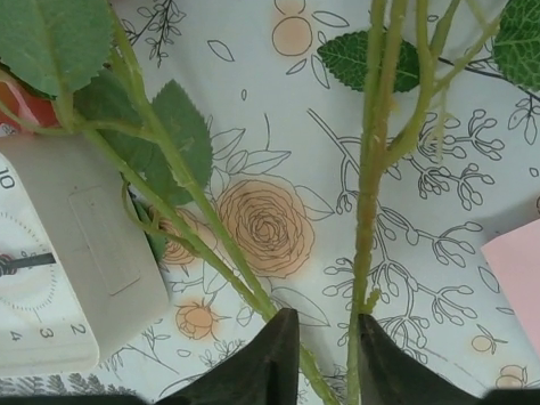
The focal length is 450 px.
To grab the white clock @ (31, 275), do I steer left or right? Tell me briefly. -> Left, judging by the image.
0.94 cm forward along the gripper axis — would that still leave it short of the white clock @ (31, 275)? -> Yes.
